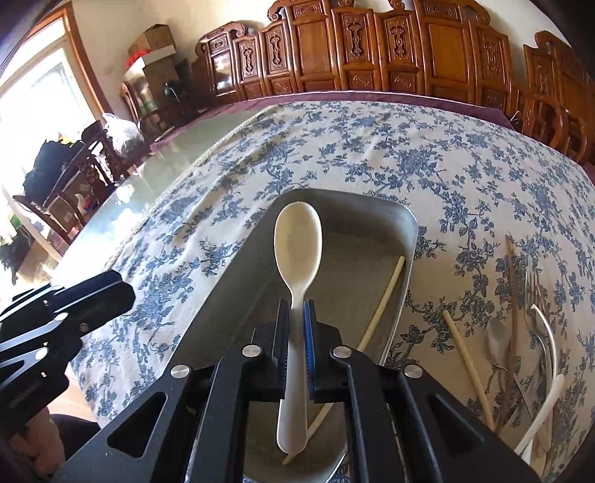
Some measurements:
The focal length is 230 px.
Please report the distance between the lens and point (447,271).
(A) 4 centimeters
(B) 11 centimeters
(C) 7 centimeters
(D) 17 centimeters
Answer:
D
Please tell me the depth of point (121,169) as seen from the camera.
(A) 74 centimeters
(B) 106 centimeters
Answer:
B
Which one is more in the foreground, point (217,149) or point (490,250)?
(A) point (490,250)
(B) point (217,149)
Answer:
A
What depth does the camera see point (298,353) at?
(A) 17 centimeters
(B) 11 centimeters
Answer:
B
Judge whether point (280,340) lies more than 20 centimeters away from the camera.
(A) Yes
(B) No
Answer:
B
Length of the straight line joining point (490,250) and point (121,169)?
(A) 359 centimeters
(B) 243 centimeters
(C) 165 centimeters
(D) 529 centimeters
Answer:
C
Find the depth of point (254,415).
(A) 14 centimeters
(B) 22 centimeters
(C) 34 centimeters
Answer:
A
